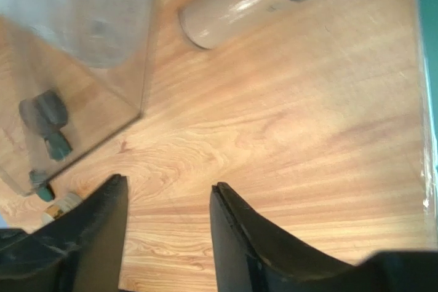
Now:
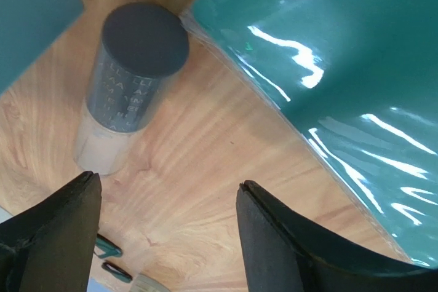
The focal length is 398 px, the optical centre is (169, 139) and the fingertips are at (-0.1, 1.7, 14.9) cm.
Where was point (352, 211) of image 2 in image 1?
[396, 123]
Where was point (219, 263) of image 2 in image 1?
[194, 180]
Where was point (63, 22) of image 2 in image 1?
out of view
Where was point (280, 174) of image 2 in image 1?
[351, 74]
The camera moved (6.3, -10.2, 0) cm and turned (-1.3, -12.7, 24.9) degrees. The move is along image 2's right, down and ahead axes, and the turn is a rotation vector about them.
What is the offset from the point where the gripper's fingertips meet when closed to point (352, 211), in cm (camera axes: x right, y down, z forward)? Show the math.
Match in image 1: (396, 123)
Lens distortion: small
With the camera's turn undone = (396, 123) rotated by (1.3, 12.7, -24.9) degrees = (494, -21)
Parallax in y = -21 - 211 = -232 px
Pixels from centre = -21 - 139 = -160 px
Depth = (focal length * move down - pixels from centre * move ahead) / parallax = (398 * (-10.2) - (-160) * 0) / (-232) = (-4059.6 - 0) / (-232) = -4059.6 / (-232) = 17.5 cm
Right of the camera = (x - centre x) * depth / focal length = (352 - 169) * 17.5 / 398 = 8.0 cm
Down from the camera = (y - centre y) * depth / focal length = (211 - 139) * 17.5 / 398 = 3.2 cm
From the fingertips = (right, down, depth) - fingertips = (8.0, 3.2, 17.5) - (-0.1, 1.7, 14.9) = (8.1, 1.5, 2.6) cm
Between the fingers? no
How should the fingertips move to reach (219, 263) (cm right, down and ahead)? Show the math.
Match in image 1: (194, 180)
Lens distortion: small
With the camera's turn undone = (194, 180) rotated by (1.3, 12.7, -24.9) degrees = (296, 138)
Parallax in y = 138 - 263 = -125 px
Pixels from centre = 138 - 139 = -1 px
Depth = (focal length * move down - pixels from centre * move ahead) / parallax = (398 * (-10.2) - (-1) * 0) / (-125) = (-4059.6 - 0) / (-125) = -4059.6 / (-125) = 32.5 cm
Right of the camera = (x - centre x) * depth / focal length = (219 - 169) * 32.5 / 398 = 4.1 cm
Down from the camera = (y - centre y) * depth / focal length = (263 - 139) * 32.5 / 398 = 10.1 cm
From the fingertips = (right, down, depth) - fingertips = (4.1, 10.1, 32.5) - (-0.1, 1.7, 14.9) = (4.2, 8.4, 17.6) cm
Between the fingers? no
